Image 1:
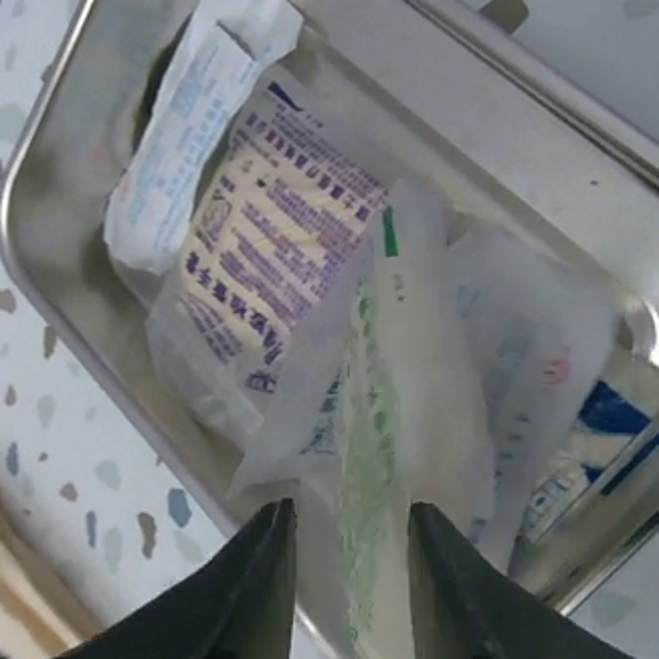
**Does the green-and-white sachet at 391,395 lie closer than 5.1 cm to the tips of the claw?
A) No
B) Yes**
B

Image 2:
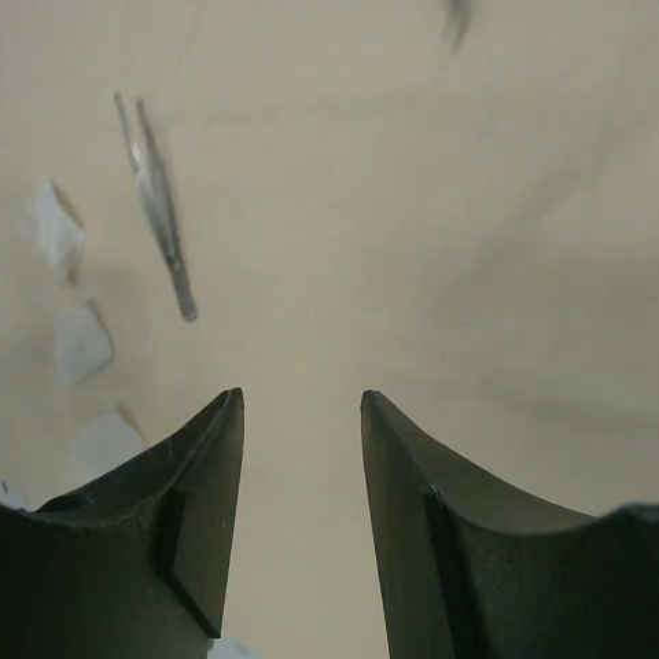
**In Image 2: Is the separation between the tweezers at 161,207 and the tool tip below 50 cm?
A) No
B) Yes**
B

